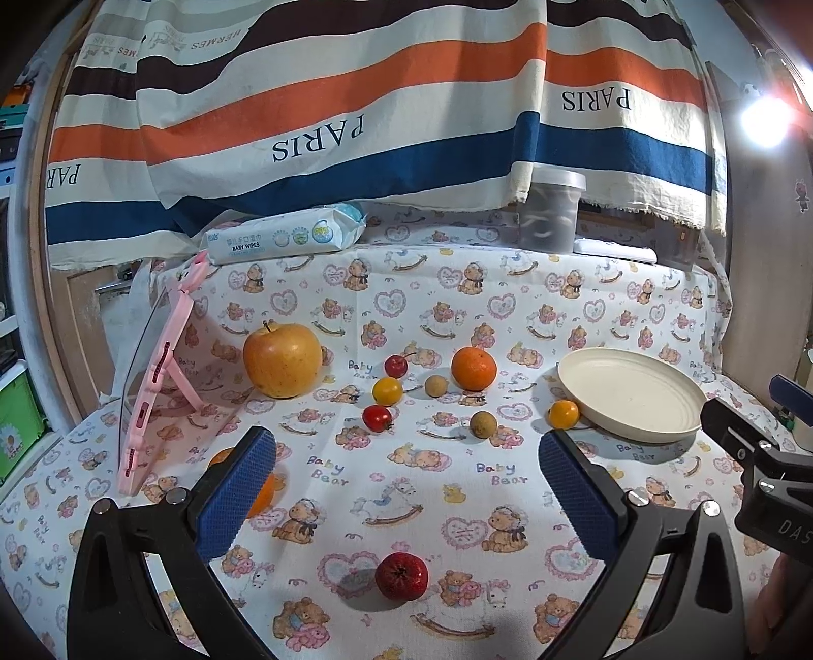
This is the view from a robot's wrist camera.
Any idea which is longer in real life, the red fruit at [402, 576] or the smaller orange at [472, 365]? the smaller orange
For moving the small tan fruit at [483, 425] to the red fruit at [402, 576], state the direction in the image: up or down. down
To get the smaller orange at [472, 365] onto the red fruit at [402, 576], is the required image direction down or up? down
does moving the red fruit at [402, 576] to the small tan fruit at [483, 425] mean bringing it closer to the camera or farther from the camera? farther
